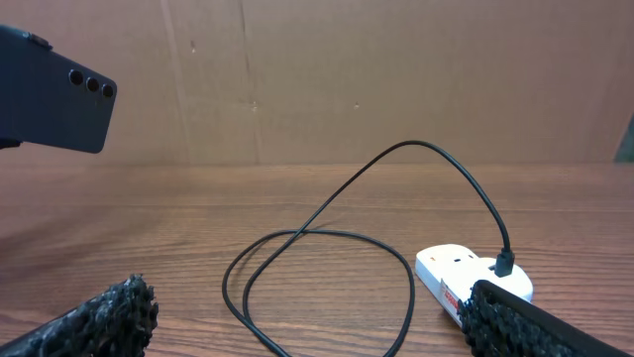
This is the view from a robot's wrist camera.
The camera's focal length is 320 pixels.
Question: Tell me the distance from the viewpoint to point [279, 98]. Answer in centimetres.
Answer: 60 cm.

Question: How far is point [265, 288] from where the picture was taken (centimetres)?
Answer: 34 cm.

Question: distance from camera to point [357, 175] (centimetres)?
Answer: 53 cm.

